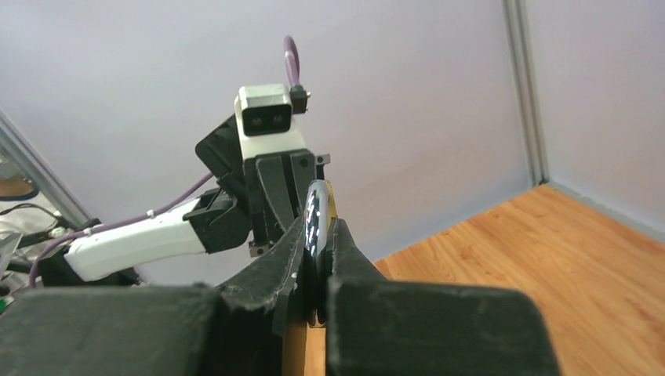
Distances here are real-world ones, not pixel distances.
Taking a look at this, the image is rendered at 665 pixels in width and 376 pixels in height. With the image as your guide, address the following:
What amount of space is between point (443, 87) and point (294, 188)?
58.9 centimetres

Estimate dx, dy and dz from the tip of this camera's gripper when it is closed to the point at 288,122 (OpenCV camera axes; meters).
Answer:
(-0.030, -0.074, 0.145)

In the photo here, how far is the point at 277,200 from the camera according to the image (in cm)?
27.9

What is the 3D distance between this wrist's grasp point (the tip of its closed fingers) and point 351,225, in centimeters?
70.6

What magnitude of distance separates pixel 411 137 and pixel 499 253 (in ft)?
1.036

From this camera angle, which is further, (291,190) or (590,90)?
(590,90)

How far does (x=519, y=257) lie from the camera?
673mm

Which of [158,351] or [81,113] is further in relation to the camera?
[81,113]

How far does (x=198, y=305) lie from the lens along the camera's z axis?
0.033m

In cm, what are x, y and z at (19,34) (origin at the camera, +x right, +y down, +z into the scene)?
(-54.9, -26.8, 59.3)

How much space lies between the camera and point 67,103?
0.643 meters

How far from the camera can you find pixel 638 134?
0.577 m

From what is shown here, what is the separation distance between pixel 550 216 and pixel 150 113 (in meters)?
0.874

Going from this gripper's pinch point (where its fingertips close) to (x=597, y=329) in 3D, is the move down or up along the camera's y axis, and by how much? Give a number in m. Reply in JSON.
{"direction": "down", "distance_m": 0.199}

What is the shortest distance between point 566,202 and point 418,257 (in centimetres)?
35.1

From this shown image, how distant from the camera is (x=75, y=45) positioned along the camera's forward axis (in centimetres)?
61.1

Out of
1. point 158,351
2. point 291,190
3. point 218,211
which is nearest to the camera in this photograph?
point 158,351

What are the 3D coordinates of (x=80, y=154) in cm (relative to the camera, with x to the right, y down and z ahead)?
(-50.9, -6.4, 68.2)

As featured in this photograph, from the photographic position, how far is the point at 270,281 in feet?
0.258

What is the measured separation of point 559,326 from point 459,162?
0.416 metres

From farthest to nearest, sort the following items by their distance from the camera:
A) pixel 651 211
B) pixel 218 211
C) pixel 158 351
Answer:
pixel 651 211, pixel 218 211, pixel 158 351

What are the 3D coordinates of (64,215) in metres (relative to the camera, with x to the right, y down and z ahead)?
(-0.563, 0.063, 0.709)

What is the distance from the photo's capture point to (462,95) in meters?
0.768

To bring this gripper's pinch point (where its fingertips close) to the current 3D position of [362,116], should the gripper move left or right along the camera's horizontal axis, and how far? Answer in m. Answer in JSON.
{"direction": "right", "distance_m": 0.081}

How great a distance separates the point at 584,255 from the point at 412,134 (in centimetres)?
41.0

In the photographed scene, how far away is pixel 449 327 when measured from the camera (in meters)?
0.031

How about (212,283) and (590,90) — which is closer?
(590,90)
